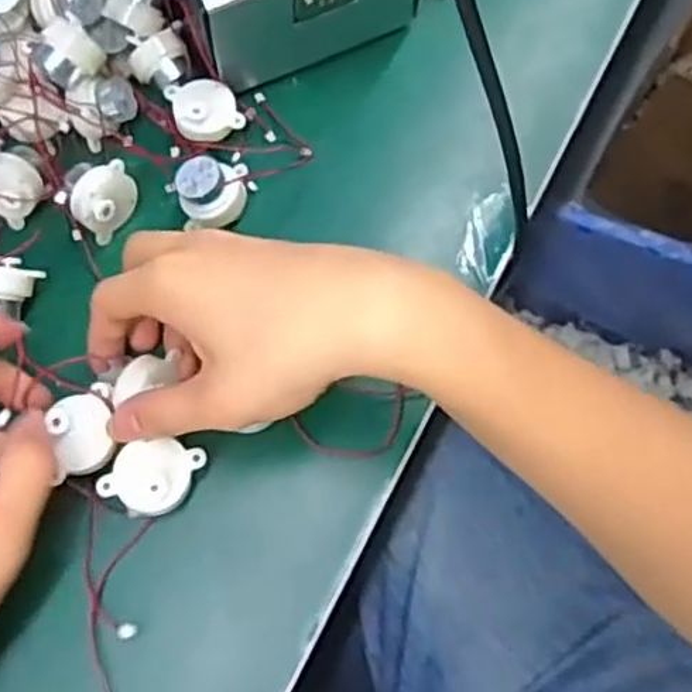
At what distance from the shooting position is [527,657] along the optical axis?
0.556m

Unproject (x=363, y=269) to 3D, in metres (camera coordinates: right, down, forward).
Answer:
(0.006, -0.031, 0.311)

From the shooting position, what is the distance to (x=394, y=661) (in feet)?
1.957

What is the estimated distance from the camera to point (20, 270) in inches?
15.41

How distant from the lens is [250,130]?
0.438 metres

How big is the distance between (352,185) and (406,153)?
3.9cm

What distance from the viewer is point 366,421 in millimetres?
401

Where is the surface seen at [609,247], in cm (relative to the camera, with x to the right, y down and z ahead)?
(29.5, -11.7, 94.4)

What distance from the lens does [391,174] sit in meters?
0.461

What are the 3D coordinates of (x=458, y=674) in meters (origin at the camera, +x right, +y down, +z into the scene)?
(0.069, 0.199, 0.563)

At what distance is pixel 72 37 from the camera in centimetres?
39.5

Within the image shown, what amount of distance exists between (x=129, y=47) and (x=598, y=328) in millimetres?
836

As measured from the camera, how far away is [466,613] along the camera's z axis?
580 mm

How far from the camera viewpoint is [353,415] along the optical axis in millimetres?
401

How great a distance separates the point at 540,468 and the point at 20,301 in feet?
0.805
